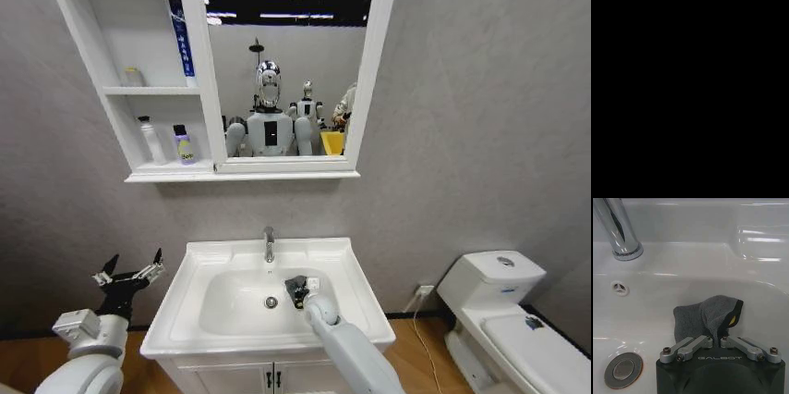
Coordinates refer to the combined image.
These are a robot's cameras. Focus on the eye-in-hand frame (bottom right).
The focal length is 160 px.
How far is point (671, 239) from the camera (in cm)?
29.2
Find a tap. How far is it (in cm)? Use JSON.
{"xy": [615, 228], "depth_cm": 23.3}
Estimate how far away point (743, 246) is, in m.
0.266
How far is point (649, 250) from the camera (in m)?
0.281
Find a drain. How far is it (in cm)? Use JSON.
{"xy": [623, 370], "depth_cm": 26.1}
